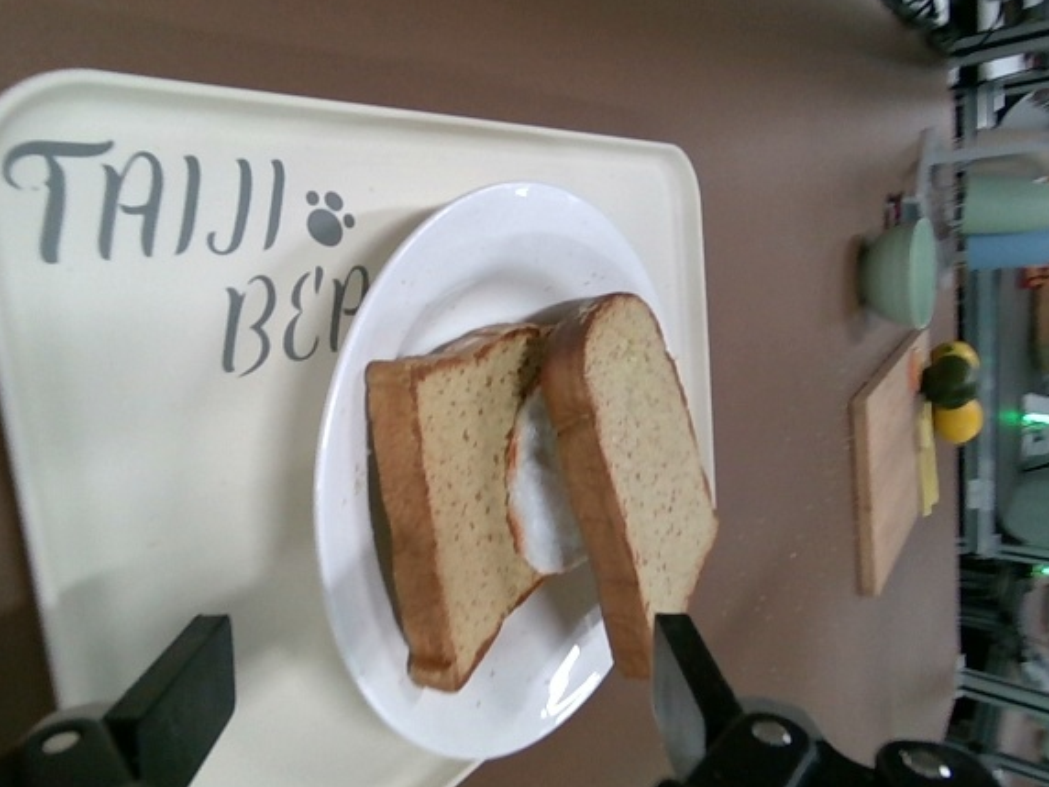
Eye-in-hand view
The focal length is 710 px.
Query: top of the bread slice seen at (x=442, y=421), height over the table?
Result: roughly 1.6 inches
